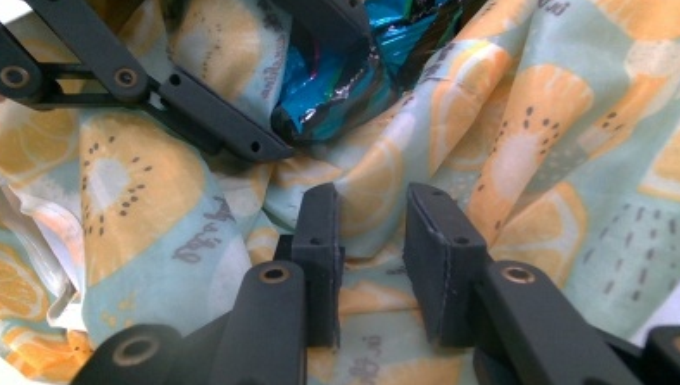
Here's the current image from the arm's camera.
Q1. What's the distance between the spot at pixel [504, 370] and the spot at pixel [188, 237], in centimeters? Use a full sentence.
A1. A string stretched from the spot at pixel [504, 370] to the spot at pixel [188, 237] would measure 6.5 centimeters.

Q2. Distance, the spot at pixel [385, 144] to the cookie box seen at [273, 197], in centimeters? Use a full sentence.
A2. There isn't a cookie box in this view.

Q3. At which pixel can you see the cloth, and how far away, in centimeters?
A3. [527, 132], 11.5 centimeters

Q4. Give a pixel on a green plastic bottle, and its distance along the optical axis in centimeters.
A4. The camera can't see the green plastic bottle from here.

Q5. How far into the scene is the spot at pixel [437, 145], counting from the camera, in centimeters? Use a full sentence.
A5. The distance from the camera to the spot at pixel [437, 145] comes out to 11.4 centimeters.

